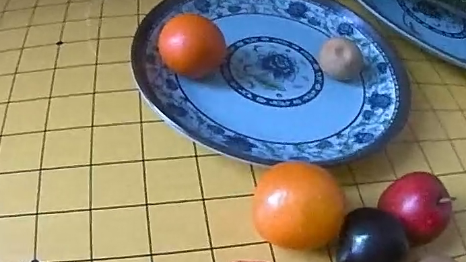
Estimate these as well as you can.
which way does the pale brown fruit at (339, 55) need to move to get to the red apple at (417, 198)? left or right? right
Horizontal direction for moving the red apple to the blue patterned plate at (271, 107)? (left/right) left
Is the pale brown fruit at (339, 55) narrow enough to fit in a gripper that opens to 1cm? no
The red apple won't move. To reach it, does the pale brown fruit at (339, 55) go up or down in the image? down
On the screen, to get to the pale brown fruit at (339, 55), which vertical direction does the blue patterned plate at (271, 107) need to take? up
